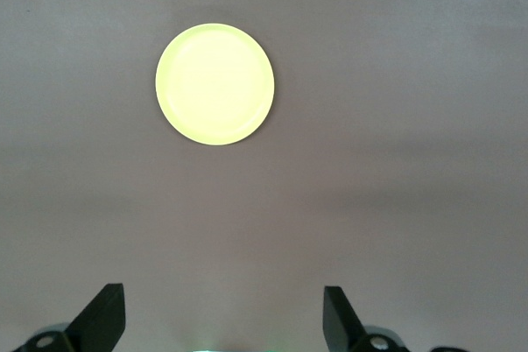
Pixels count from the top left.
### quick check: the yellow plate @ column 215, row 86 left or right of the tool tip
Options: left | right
left

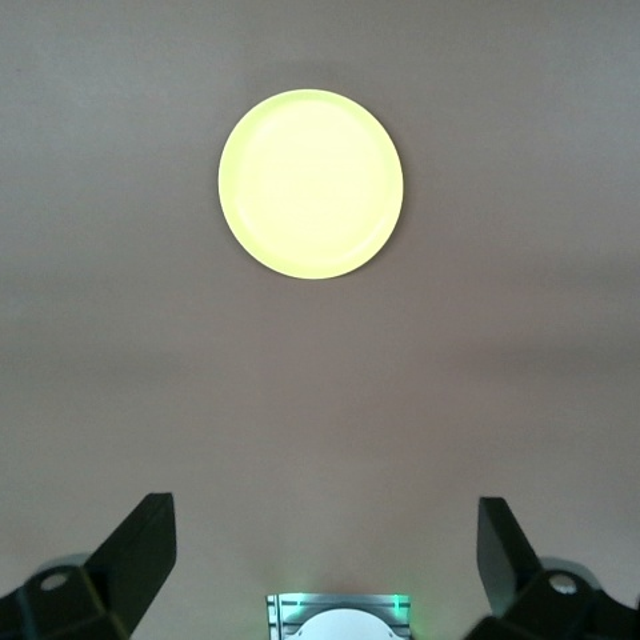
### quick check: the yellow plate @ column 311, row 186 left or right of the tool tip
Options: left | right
left

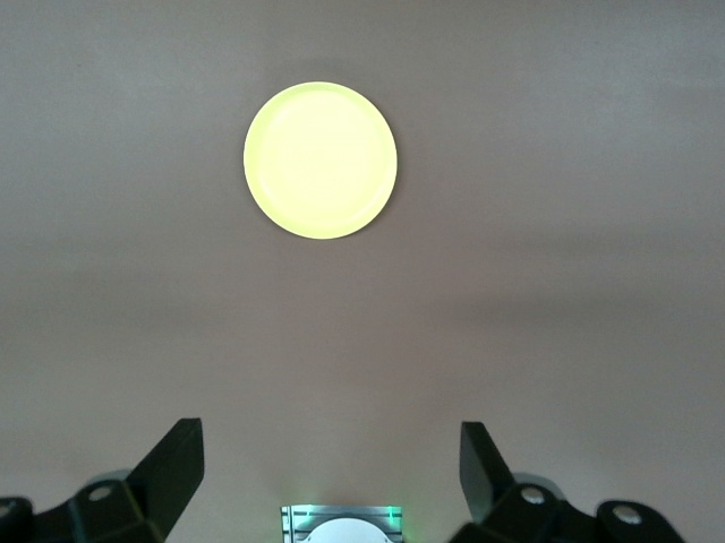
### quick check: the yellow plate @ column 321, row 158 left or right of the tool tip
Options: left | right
left

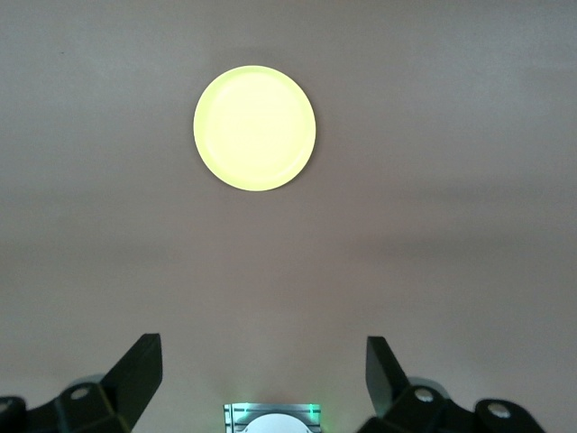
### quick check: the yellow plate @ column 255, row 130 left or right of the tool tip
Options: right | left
left

